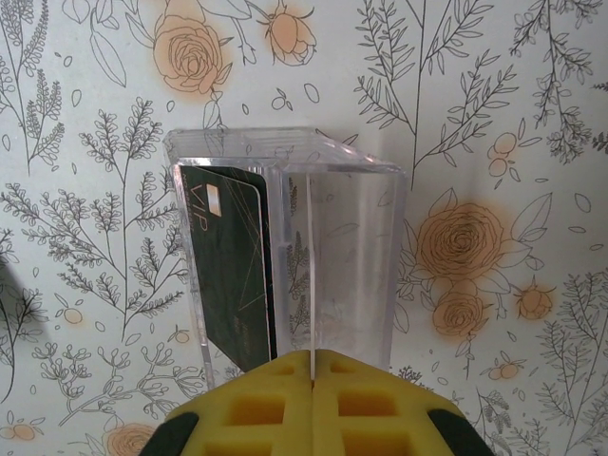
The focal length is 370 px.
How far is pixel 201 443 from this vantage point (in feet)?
0.181

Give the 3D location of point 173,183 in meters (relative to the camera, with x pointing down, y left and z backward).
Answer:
(-0.019, 0.057, -0.158)

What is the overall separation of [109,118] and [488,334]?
0.687ft

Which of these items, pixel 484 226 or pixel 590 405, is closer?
pixel 484 226

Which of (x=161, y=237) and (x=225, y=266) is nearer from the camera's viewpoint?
(x=225, y=266)

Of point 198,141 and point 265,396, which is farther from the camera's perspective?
point 198,141

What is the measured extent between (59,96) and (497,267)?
20.7 cm

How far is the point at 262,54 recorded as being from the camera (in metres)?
0.142

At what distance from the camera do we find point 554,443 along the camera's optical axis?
0.231 metres

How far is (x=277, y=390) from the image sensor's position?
71 mm

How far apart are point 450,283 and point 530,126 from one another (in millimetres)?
79

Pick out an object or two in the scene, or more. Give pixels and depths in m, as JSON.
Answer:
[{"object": "tray", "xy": [380, 237], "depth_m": 0.168}, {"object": "dark card", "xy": [233, 266], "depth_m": 0.132}]

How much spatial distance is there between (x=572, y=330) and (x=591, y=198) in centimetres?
7.5

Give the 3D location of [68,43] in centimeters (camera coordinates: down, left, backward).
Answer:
(-7.0, 9.0, -13.8)

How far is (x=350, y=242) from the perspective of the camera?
168 millimetres

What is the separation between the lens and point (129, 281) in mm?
178

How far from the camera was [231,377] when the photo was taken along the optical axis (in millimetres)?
202

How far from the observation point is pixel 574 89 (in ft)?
0.489
